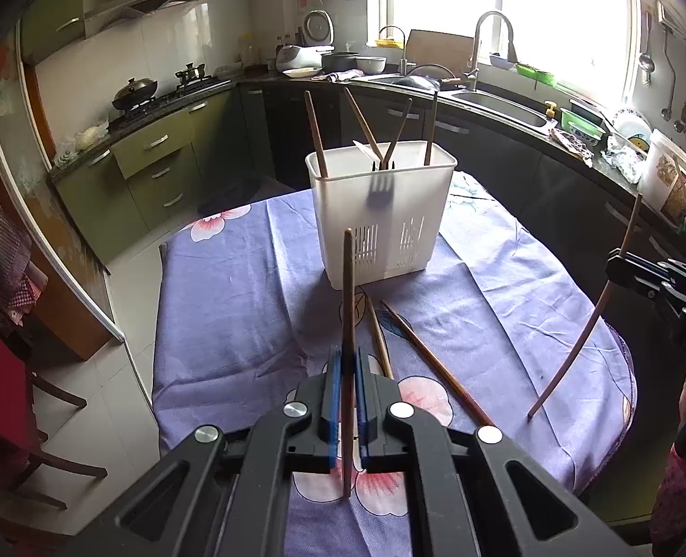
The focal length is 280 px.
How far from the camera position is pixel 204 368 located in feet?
0.932

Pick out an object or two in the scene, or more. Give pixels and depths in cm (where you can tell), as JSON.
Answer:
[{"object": "purple flowered tablecloth", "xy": [238, 307], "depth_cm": 34.0}, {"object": "wooden chopstick", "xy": [347, 307]}, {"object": "white plastic utensil holder", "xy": [379, 218], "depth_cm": 27.7}]

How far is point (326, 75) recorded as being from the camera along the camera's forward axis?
1.153 metres

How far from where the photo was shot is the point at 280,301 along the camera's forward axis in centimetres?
34.4

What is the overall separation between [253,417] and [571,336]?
408mm

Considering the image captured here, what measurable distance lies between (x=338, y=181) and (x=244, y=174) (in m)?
1.876

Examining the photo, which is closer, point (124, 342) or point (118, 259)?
point (124, 342)

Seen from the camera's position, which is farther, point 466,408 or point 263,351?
point 263,351

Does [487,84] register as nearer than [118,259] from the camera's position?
Yes

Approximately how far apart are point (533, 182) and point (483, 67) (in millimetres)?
761

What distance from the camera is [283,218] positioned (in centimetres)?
45.4

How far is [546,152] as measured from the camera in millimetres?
585

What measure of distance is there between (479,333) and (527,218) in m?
0.676

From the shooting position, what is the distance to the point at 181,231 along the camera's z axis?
1.502ft

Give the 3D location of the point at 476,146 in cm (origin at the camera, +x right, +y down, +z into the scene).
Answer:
(41.8, -42.0, 75.0)

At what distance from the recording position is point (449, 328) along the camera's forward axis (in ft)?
1.017

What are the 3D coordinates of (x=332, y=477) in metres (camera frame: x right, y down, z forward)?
(-0.010, 0.179, 0.209)

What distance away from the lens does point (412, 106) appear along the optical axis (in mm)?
821
